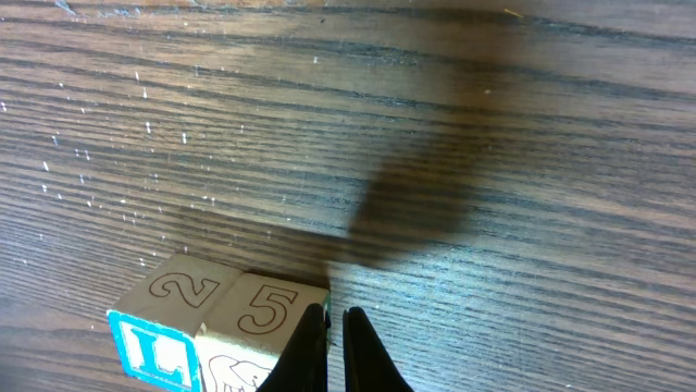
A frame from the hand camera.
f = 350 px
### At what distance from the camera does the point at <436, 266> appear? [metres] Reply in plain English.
I'd say 0.103 meters.

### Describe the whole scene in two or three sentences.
Two tan blocks with numbers on their upper faces, 2 and 5, sit side by side at the lower left of a brown surface. The dark tips of a gripper reach in from the bottom edge, next to the block marked 5. A soft shadow falls across the surface, and small pale specks are scattered on the left.

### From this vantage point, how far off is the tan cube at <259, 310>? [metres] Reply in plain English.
The depth is 0.106 meters.

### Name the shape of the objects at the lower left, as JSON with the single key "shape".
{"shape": "cube"}

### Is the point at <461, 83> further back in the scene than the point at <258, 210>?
no

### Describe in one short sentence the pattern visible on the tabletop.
It has dark, roughly parallel wood-grain lines running across it.

